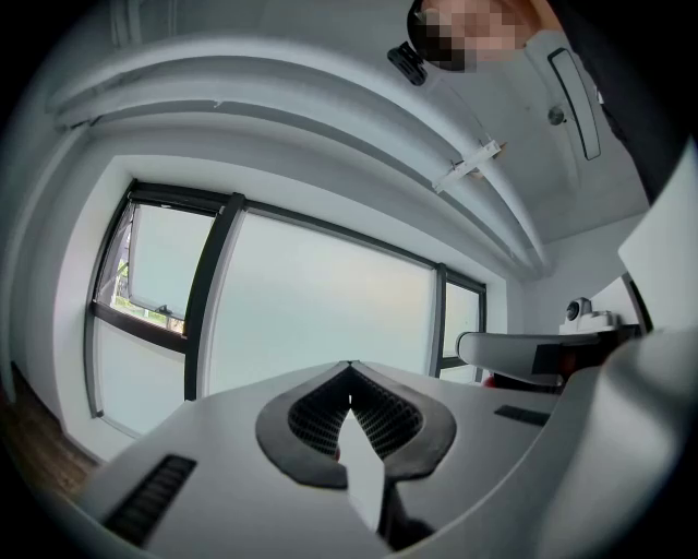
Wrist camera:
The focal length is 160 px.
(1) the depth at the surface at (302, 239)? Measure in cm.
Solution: 100.4 cm.
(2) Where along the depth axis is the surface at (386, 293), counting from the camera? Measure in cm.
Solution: 118.0 cm.
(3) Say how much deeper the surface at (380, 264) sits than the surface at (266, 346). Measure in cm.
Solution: 36.8 cm.
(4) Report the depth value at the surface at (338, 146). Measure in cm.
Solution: 72.1 cm.
